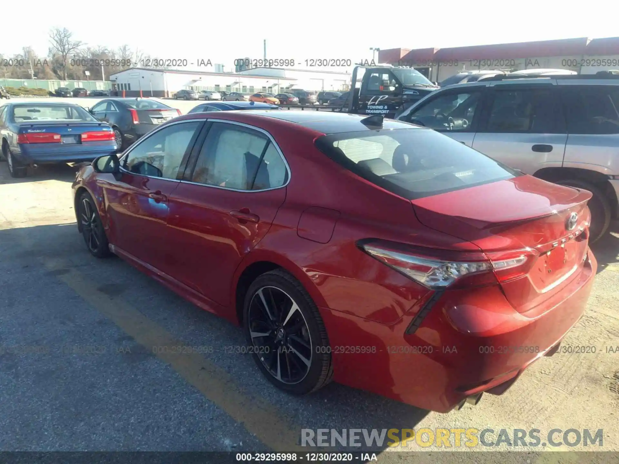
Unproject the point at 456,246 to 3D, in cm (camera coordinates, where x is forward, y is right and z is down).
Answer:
(205, 65, 7)

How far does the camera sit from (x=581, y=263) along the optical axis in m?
2.80

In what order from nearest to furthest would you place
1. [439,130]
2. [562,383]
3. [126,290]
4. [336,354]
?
[336,354] < [562,383] < [126,290] < [439,130]

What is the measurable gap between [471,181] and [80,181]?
14.0 ft

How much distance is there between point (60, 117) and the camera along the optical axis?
10008mm

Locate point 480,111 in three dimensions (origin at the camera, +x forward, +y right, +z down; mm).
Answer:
(5766, 2135, -1499)

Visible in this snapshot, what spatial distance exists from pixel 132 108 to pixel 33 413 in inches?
441

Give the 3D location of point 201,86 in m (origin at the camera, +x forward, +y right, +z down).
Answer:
(69.69, -16.27, -21.92)

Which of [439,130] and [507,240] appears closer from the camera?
[507,240]

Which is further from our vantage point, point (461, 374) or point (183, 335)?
point (183, 335)

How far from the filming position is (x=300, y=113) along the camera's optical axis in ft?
11.8

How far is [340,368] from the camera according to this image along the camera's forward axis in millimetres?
2508

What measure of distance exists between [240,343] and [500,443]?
6.10 ft

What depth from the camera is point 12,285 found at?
173 inches

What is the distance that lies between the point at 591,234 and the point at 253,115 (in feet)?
12.9

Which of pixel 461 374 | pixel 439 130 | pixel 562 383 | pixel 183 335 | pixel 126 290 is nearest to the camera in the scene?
pixel 461 374

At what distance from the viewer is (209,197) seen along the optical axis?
10.6 feet

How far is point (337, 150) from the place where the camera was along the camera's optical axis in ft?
8.96

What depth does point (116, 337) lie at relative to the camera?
11.5 feet

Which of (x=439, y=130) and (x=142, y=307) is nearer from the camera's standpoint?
(x=142, y=307)

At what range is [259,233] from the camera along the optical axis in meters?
2.80

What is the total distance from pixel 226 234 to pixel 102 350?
1.30 meters

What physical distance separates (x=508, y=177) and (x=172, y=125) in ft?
8.77
